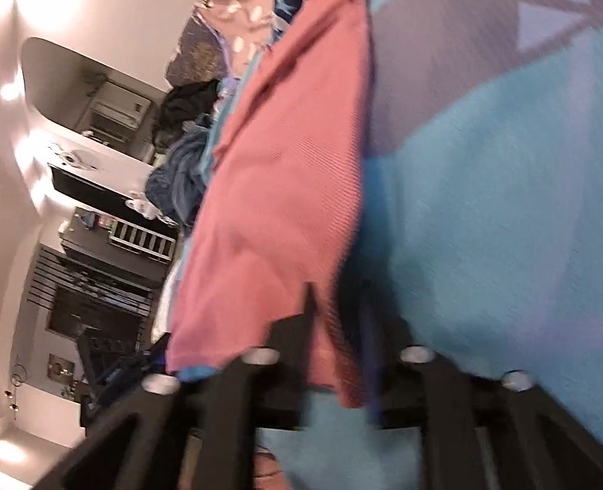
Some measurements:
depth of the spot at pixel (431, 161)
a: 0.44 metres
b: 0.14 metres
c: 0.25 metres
b: 0.14 metres
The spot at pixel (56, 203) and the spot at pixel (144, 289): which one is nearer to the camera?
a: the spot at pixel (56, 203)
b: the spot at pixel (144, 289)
a: the spot at pixel (56, 203)
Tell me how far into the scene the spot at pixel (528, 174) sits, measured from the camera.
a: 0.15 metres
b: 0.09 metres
b: 0.09 metres
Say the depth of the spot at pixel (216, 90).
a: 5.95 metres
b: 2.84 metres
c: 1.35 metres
c: 1.35 metres
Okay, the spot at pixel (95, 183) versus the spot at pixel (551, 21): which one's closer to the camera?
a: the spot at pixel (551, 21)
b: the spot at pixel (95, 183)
a: the spot at pixel (551, 21)
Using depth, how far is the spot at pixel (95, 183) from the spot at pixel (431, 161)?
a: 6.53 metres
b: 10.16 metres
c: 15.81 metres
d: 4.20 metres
d: 4.20 metres
